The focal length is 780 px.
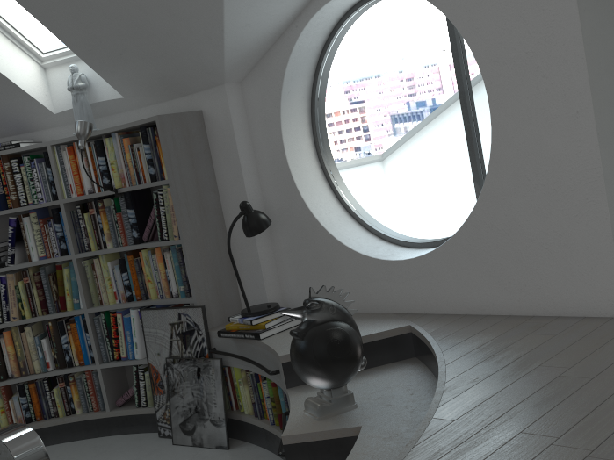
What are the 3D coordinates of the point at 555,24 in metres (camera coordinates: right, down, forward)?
(1.08, -0.89, 3.33)

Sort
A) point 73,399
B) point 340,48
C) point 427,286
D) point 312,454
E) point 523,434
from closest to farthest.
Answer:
point 523,434
point 312,454
point 427,286
point 73,399
point 340,48

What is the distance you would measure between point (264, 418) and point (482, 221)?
179cm

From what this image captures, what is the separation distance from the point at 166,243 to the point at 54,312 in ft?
3.60

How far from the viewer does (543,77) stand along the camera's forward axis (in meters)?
3.42

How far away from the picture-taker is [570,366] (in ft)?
9.46

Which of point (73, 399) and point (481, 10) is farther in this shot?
point (73, 399)

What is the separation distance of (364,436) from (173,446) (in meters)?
2.25

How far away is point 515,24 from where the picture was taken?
3469 millimetres

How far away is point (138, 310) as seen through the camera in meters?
5.21

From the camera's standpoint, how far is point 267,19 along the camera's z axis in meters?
4.29

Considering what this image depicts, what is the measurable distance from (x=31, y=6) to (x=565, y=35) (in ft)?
9.52

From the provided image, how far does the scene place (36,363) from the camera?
5455 millimetres

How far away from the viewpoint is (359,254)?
4.45 meters

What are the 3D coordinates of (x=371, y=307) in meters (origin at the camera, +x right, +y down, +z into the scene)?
(0.37, 0.45, 4.47)

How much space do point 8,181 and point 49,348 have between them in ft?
3.88

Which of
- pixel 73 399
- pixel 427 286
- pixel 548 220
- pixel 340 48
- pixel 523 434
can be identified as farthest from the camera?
pixel 340 48

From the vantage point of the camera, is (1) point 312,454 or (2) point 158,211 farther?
(2) point 158,211

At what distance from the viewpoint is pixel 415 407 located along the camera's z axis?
328 cm

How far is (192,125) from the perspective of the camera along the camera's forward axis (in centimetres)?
494

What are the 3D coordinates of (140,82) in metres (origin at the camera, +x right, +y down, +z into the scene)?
(-1.07, -0.94, 5.02)

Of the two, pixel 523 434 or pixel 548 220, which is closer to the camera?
pixel 523 434

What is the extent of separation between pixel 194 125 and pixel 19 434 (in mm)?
2160
